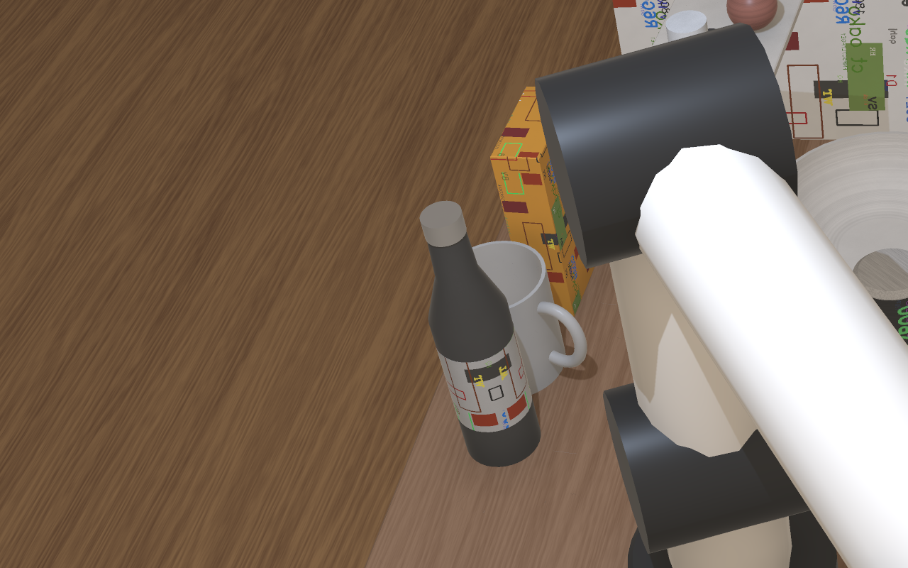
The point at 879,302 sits 1.08 meters from the camera.
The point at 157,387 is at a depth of 2.44 meters.
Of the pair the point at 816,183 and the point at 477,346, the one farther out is the point at 816,183.
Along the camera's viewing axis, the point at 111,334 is 2.56 meters out.
